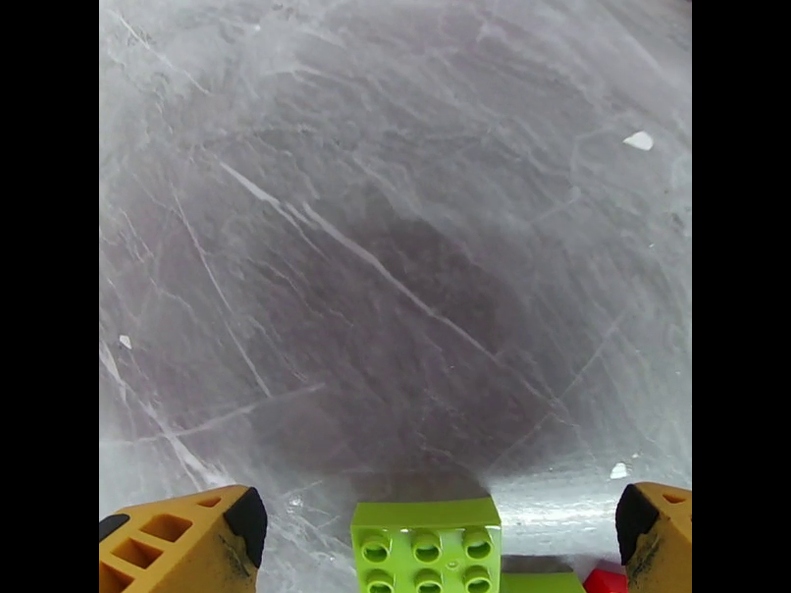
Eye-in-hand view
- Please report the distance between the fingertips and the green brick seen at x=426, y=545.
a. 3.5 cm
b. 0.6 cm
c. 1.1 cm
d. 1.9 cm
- a
